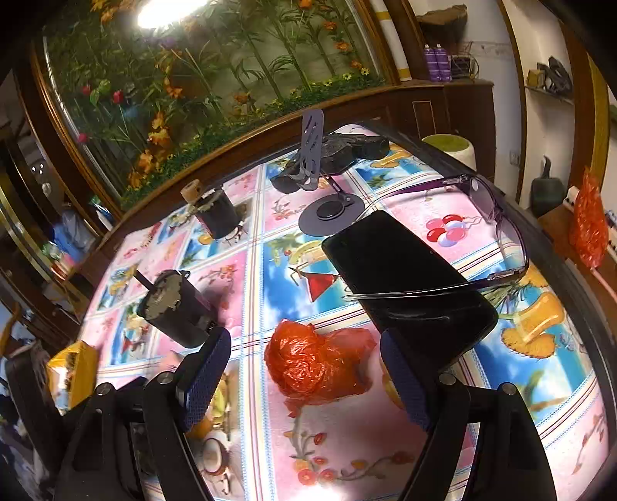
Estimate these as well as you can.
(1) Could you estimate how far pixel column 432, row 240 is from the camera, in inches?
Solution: Approximately 8in.
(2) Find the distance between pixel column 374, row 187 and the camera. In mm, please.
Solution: Depth: 286mm.
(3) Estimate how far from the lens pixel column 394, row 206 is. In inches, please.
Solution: Approximately 10in.
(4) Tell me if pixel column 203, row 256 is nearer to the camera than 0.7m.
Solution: Yes
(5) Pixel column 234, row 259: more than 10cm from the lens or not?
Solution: Yes
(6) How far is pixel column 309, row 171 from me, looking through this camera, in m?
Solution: Around 0.24m.
